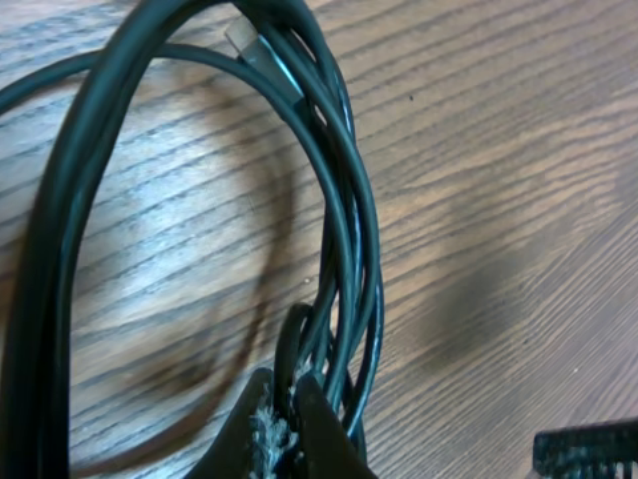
pixel (72, 403) distance to camera (mm) ... 122
pixel (185, 229) distance to camera (mm) ... 139
viewer distance to pixel (184, 322) (mm) ... 139
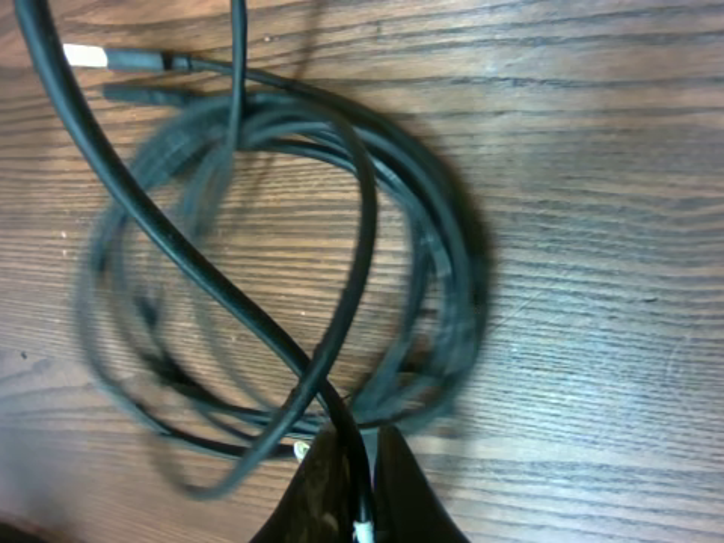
pixel (542, 187) distance to camera (mm) ... 141
pixel (234, 394) distance to camera (mm) ... 238
viewer distance to pixel (647, 426) (mm) ... 159
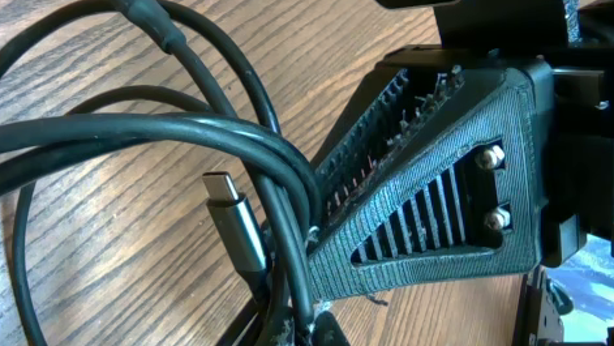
pixel (5, 178) distance to camera (mm) ... 70
pixel (356, 315) distance to camera (mm) ... 303
viewer distance to pixel (46, 56) (mm) ... 198
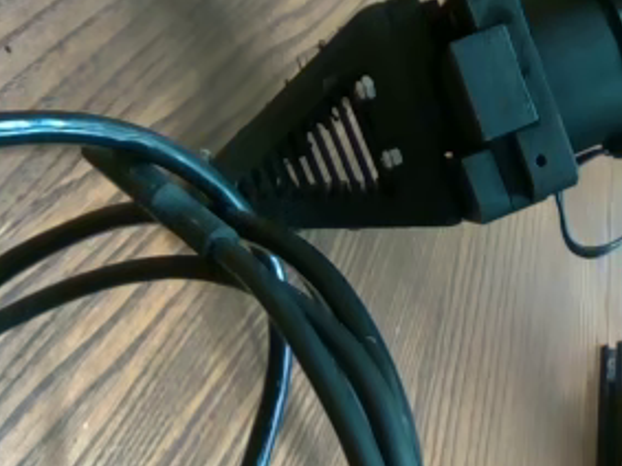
pixel (328, 1) distance to camera (mm) ... 367
pixel (262, 357) distance to camera (mm) ... 248
viewer distance to pixel (128, 352) (mm) ... 207
